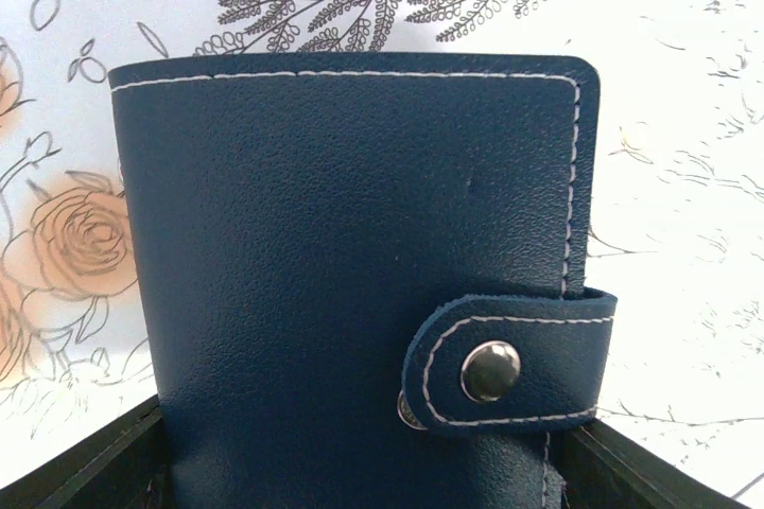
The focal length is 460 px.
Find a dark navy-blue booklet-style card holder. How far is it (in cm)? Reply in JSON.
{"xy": [357, 185], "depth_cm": 6.6}
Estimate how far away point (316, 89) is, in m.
0.06
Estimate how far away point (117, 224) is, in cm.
10.6
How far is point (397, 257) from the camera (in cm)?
6.8
